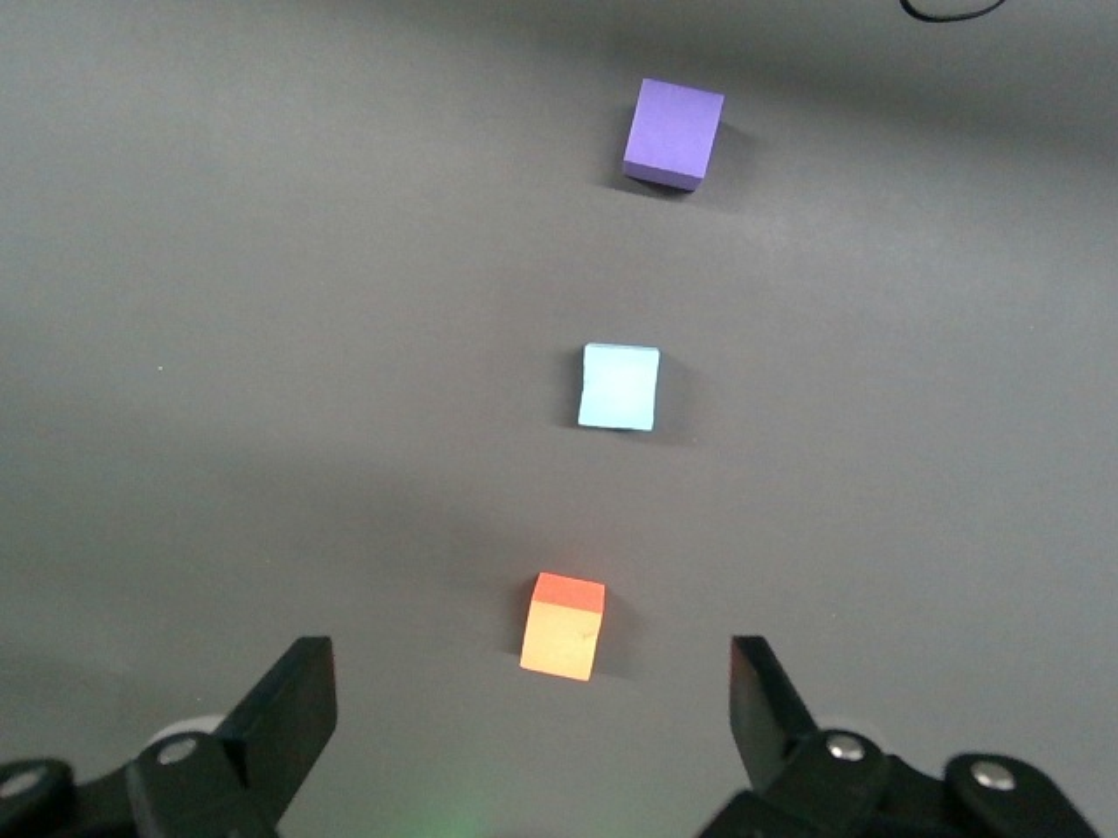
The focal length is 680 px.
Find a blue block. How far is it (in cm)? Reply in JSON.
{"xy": [621, 386], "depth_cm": 53.6}
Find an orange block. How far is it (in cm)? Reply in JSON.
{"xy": [563, 625], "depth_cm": 56.4}
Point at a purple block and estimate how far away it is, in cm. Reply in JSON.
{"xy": [676, 131], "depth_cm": 49.9}
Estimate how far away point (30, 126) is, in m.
0.59
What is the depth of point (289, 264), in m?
0.59
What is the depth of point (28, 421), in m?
0.64
